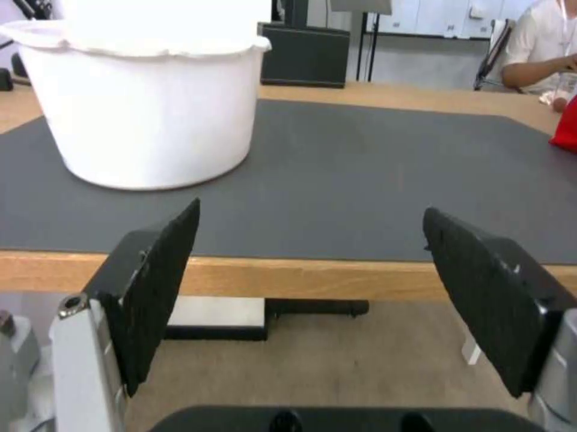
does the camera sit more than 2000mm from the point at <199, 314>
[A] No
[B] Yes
A
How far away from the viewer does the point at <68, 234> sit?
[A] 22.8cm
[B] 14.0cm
A
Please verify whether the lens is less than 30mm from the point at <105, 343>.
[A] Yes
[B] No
B
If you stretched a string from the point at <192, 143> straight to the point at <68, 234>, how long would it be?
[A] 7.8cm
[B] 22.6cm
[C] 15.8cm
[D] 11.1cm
D
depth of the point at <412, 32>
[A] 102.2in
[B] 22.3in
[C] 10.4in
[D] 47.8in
A
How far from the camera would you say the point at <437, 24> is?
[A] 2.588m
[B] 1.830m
A
